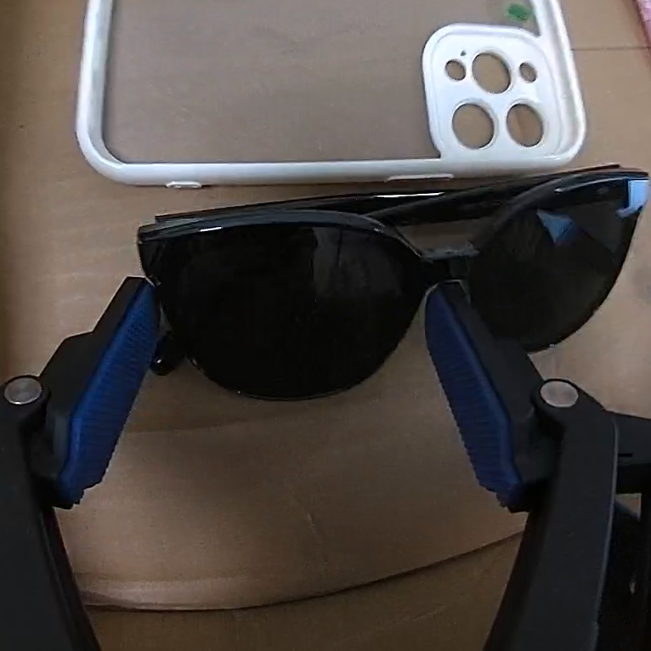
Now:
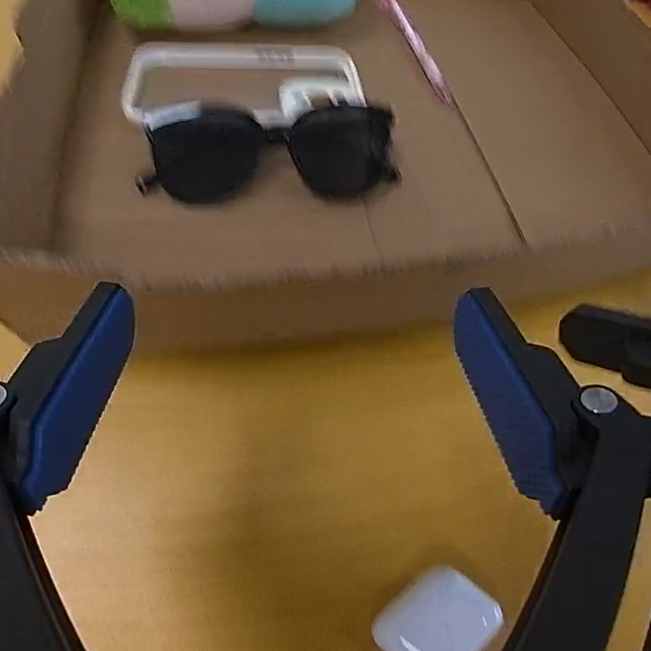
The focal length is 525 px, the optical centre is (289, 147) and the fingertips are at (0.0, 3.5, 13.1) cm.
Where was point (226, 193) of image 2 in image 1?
[339, 386]
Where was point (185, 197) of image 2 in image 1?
[249, 389]
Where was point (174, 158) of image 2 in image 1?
[215, 288]
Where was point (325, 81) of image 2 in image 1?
[503, 28]
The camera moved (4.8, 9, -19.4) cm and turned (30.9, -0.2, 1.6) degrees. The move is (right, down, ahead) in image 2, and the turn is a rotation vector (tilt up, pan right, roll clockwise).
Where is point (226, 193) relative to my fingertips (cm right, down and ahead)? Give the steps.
Match in image 1: (339, 386)
Lens distortion: large, but it mostly cancels out here
Without the rotation = (339, 386) rotated by (-30.9, 0.2, -1.6) degrees = (388, 904)
Shift in y = 904 - 193 = 711 px
Pixels from centre = 904 - 147 = 757 px
Depth = (focal length * move down - pixels from centre * move ahead) / shift = (525 * 9 - 757 * (-19.4)) / 711 = (4725 - (-14685.8)) / 711 = 19410.8 / 711 = 27.3 cm
Right of the camera = (x - centre x) * depth / focal length = (226 - 289) * 27.3 / 525 = -3.3 cm
Down from the camera = (y - centre y) * depth / focal length = (193 - 147) * 27.3 / 525 = 2.4 cm
Offset = (right, down, depth) - fingertips = (-3.3, 2.4, 27.3) - (0.0, 3.5, 13.1) = (-3.3, -1.1, 14.2) cm
If I closed now, would that point be between the fingertips? no
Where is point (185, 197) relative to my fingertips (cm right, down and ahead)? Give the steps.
Match in image 1: (249, 389)
Lens distortion: large, but it mostly cancels out here
Without the rotation = (249, 389) rotated by (-30.9, 0.2, -1.6) degrees = (244, 917)
Shift in y = 917 - 197 = 720 px
Pixels from centre = 917 - 147 = 770 px
Depth = (focal length * move down - pixels from centre * move ahead) / shift = (525 * 9 - 770 * (-19.4)) / 720 = (4725 - (-14938)) / 720 = 19663 / 720 = 27.3 cm
Right of the camera = (x - centre x) * depth / focal length = (185 - 289) * 27.3 / 525 = -5.4 cm
Down from the camera = (y - centre y) * depth / focal length = (197 - 147) * 27.3 / 525 = 2.6 cm
Offset = (right, down, depth) - fingertips = (-5.4, 2.6, 27.3) - (0.0, 3.5, 13.1) = (-5.4, -0.9, 14.2) cm
If I closed now, would that point be between the fingertips? no
